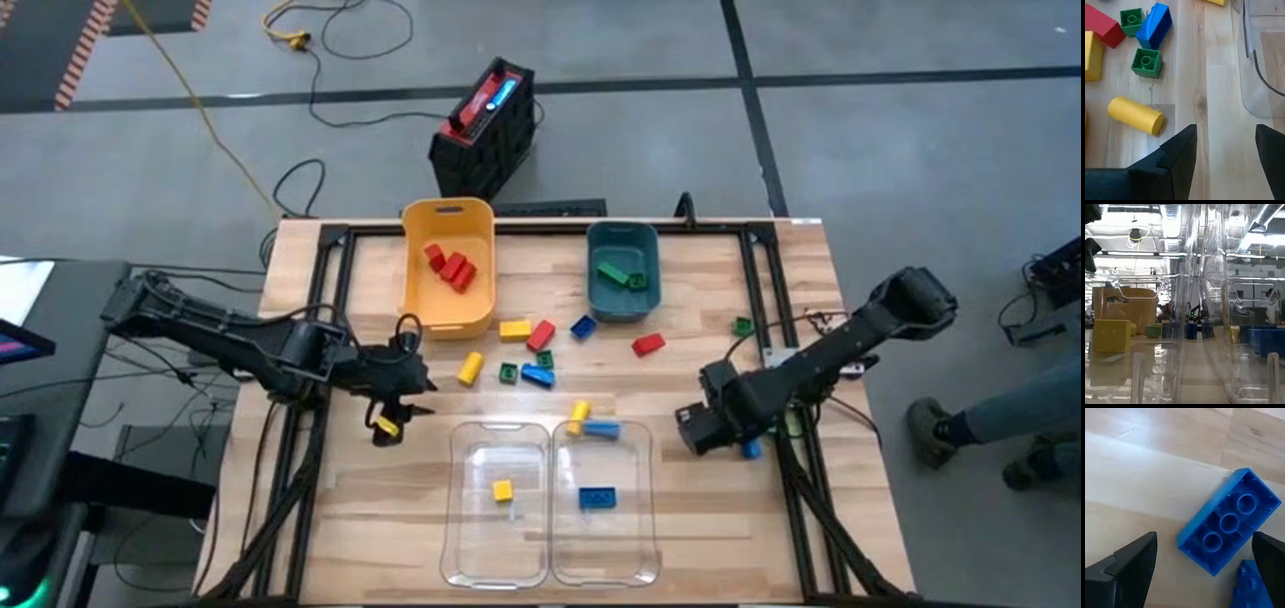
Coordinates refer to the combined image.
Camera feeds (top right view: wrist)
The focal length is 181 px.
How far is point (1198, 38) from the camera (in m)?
0.284
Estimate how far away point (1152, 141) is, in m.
0.234
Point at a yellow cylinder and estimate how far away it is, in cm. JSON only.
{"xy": [1135, 114], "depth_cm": 21.5}
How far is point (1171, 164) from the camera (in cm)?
6.2
